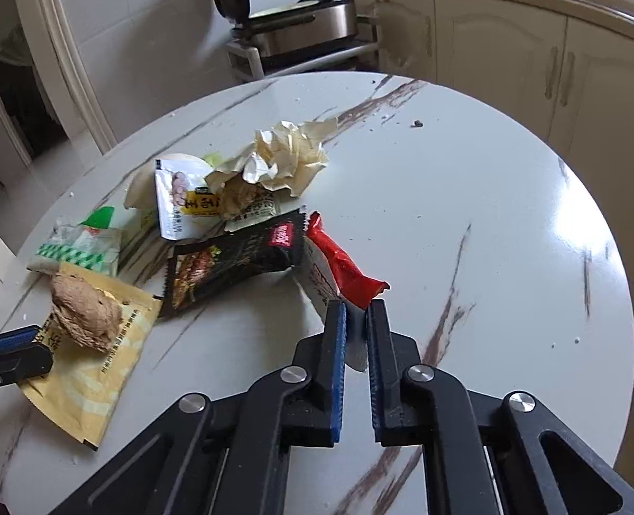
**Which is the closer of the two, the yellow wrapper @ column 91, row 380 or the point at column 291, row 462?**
point at column 291, row 462

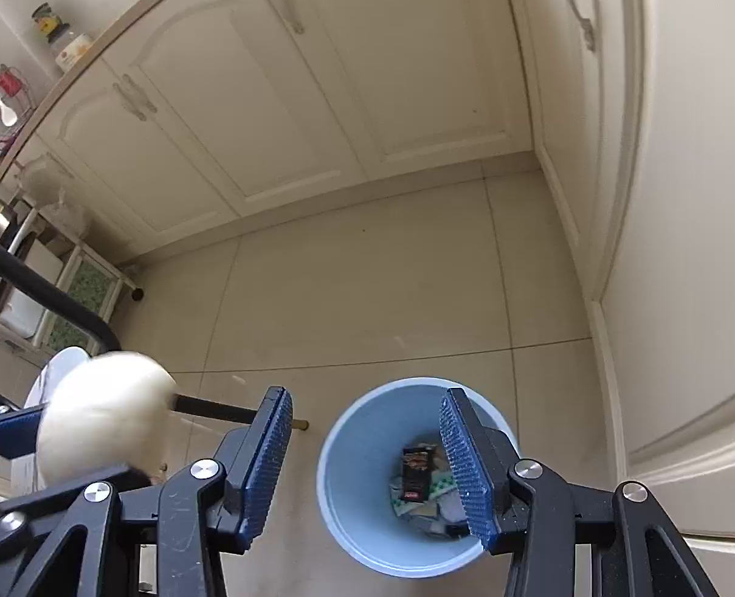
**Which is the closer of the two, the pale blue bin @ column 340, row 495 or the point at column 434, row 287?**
pale blue bin @ column 340, row 495

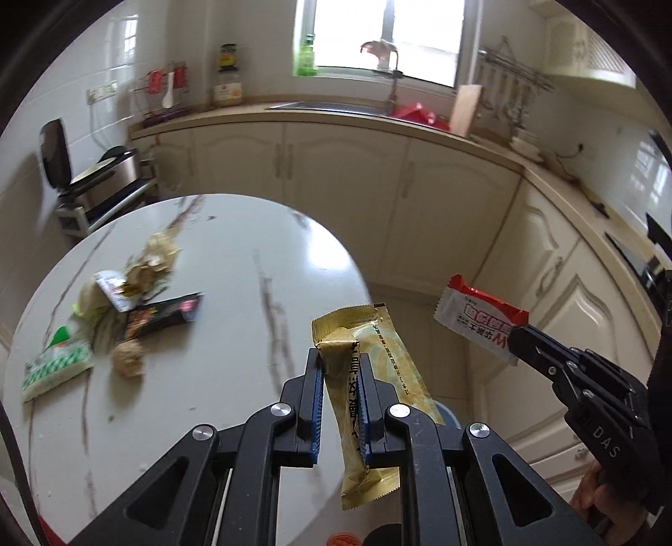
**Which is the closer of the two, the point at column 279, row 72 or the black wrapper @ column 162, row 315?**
black wrapper @ column 162, row 315

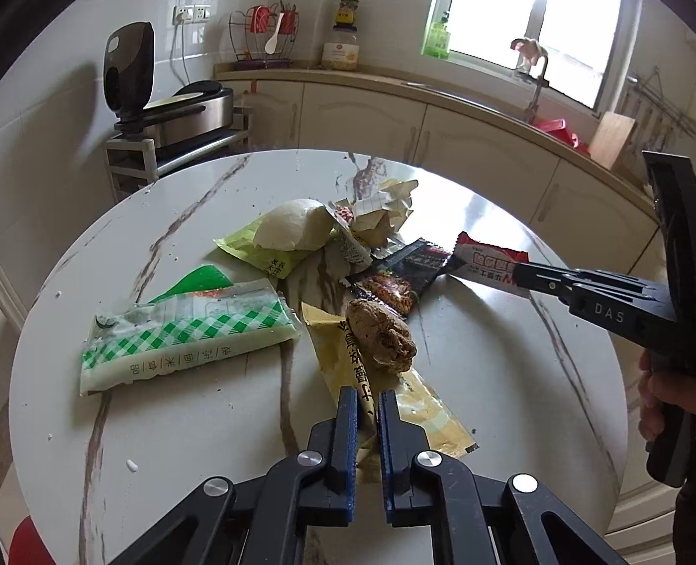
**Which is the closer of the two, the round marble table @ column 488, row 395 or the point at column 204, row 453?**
point at column 204, row 453

